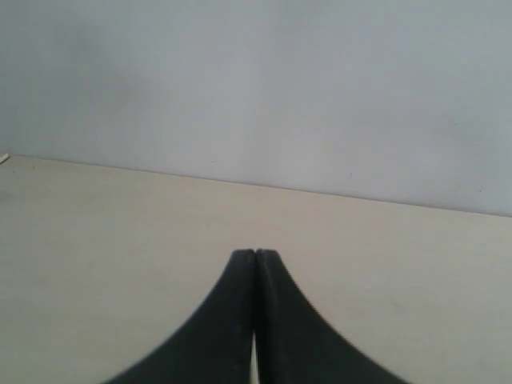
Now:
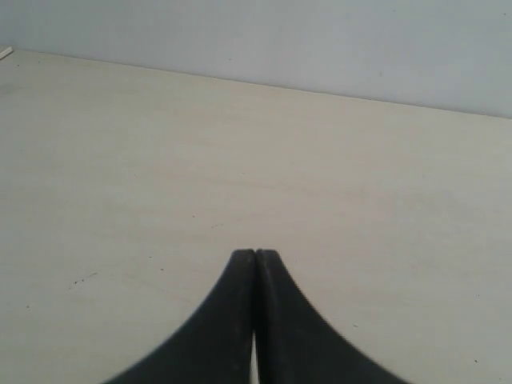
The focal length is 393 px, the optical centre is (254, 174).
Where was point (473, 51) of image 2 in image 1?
[429, 156]
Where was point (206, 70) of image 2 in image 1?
[189, 172]
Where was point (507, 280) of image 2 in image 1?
out of view
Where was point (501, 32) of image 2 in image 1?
[452, 140]
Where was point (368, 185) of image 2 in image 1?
[340, 289]
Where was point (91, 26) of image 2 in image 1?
[85, 136]
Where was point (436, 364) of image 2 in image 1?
out of view
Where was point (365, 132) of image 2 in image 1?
[337, 232]
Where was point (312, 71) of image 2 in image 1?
[287, 173]
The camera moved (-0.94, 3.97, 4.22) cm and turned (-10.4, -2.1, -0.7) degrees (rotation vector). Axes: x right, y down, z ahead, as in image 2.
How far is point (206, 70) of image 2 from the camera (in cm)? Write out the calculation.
In image 1: (189, 172)
Lens distortion: small
Without the rotation = (189, 172) rotated by (10.4, 2.1, 0.7) degrees = (203, 99)
Parallax in y = 99 − 70 = 29 px
Pixels from centre = 99 − 174 = -75 px
Depth = (focal length × move down − pixels from centre × move ahead) ÷ parallax = (393 × 3.97 − (-75) × 4.22) ÷ 29 = (1560.21 − (-316.5)) ÷ 29 = 1876.71 ÷ 29 = 64.7 cm
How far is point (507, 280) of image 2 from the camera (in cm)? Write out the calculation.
In image 1: out of view, so can't triangulate
Depth ≈ 36.3 cm
